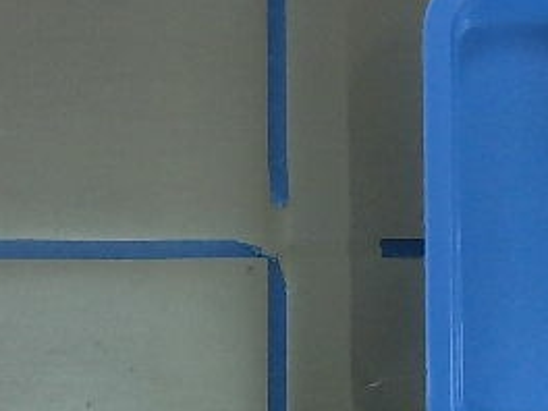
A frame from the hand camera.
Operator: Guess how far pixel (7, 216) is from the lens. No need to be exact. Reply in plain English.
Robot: The camera sees pixel (7, 216) at a depth of 0.52 m.
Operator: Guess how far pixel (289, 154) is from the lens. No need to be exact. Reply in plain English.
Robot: The camera sees pixel (289, 154) at a depth of 0.53 m.
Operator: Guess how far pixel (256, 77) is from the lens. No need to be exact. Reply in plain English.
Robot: The camera sees pixel (256, 77) at a depth of 0.53 m.
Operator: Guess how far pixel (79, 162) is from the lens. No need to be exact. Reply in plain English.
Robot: The camera sees pixel (79, 162) at a depth of 0.52 m.
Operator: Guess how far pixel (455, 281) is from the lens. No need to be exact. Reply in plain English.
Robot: The camera sees pixel (455, 281) at a depth of 0.52 m.
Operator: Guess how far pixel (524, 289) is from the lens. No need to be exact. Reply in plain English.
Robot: The camera sees pixel (524, 289) at a depth of 0.52 m.
